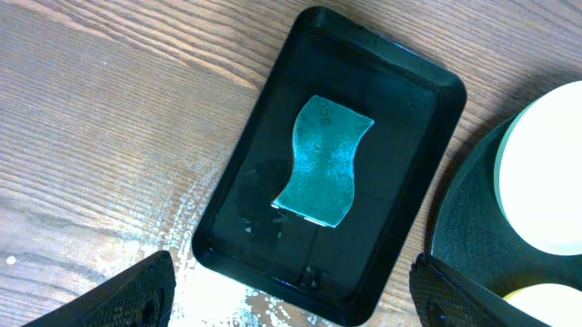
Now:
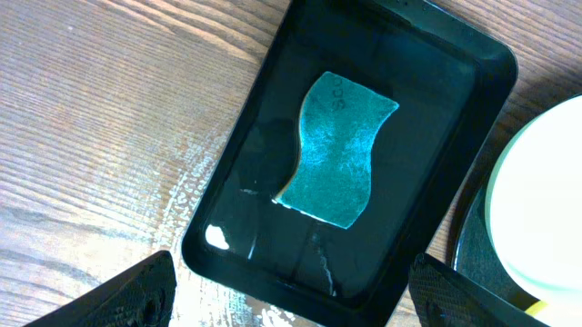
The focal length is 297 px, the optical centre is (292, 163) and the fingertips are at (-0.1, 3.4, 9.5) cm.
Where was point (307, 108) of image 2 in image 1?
[299, 125]
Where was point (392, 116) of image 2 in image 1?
[369, 131]
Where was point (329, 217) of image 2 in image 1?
[319, 216]
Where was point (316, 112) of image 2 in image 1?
[307, 127]
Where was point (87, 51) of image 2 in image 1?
[117, 80]
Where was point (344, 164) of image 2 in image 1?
[330, 171]
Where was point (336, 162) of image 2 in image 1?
[324, 169]
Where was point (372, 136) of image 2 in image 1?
[353, 148]
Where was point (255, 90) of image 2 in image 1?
[256, 111]
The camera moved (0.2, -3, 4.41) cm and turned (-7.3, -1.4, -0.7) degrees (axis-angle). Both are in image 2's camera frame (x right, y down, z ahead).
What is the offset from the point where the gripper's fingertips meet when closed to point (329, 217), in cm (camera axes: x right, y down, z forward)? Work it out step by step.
In image 1: (319, 216)
Lens distortion: small
Without the rotation = (319, 216) rotated by (7.3, 1.4, 0.7) degrees = (325, 178)
Disparity in y = 178 - 217 = -39 px
Pixels from centre = 178 - 163 = 15 px
Depth = (focal length * move down - pixels from centre * move ahead) / disparity = (297 * (-3) - 15 * 4.41) / (-39) = (-891 - 66.15) / (-39) = -957.15 / (-39) = 24.5 cm
Right of the camera = (x - centre x) * depth / focal length = (329 - 292) * 24.5 / 297 = 3.1 cm
Down from the camera = (y - centre y) * depth / focal length = (217 - 163) * 24.5 / 297 = 4.5 cm
From the fingertips = (right, down, depth) - fingertips = (3.1, 4.5, 24.5) - (-0.1, 3.4, 9.5) = (3.2, 1.1, 15.0) cm
Between the fingers? no
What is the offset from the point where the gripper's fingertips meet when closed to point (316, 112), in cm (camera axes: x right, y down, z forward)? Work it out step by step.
In image 1: (307, 127)
Lens distortion: small
Without the rotation = (307, 127) rotated by (7.3, 1.4, 0.7) degrees = (315, 88)
Disparity in y = 88 - 112 = -24 px
Pixels from centre = 88 - 163 = -75 px
Depth = (focal length * move down - pixels from centre * move ahead) / disparity = (297 * (-3) - (-75) * 4.41) / (-24) = (-891 - (-330.75)) / (-24) = -560.25 / (-24) = 23.3 cm
Right of the camera = (x - centre x) * depth / focal length = (316 - 292) * 23.3 / 297 = 1.9 cm
Down from the camera = (y - centre y) * depth / focal length = (112 - 163) * 23.3 / 297 = -4.0 cm
From the fingertips = (right, down, depth) - fingertips = (1.9, -4.0, 23.3) - (-0.1, 3.4, 9.5) = (2.0, -7.4, 13.8) cm
Between the fingers? no
